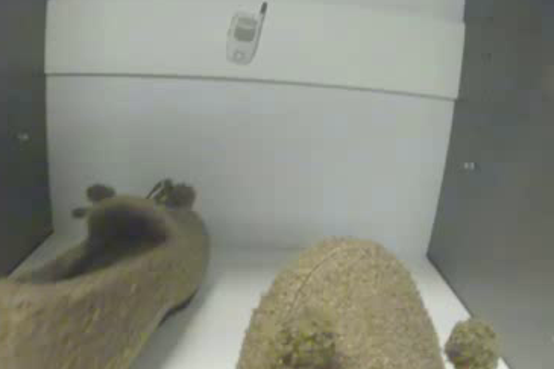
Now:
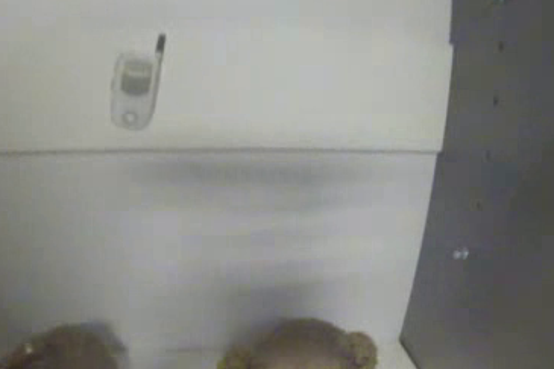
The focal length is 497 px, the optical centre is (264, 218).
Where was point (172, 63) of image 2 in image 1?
[270, 22]
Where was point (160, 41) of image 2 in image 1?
[263, 7]
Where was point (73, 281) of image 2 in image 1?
[178, 177]
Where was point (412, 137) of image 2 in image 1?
[437, 87]
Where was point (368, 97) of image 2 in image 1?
[403, 54]
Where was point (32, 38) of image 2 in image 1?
out of view
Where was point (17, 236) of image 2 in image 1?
[141, 138]
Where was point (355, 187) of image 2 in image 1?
[393, 119]
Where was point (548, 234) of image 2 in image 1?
[518, 131]
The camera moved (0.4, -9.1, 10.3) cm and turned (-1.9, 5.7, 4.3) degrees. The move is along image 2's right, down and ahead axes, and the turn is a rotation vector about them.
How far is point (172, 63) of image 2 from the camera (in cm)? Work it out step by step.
Match in image 1: (270, 22)
Lens distortion: too large to triangulate
Depth ≈ 24.3 cm
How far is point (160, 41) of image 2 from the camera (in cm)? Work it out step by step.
Match in image 1: (263, 7)
Lens distortion: too large to triangulate
Depth ≈ 23.8 cm
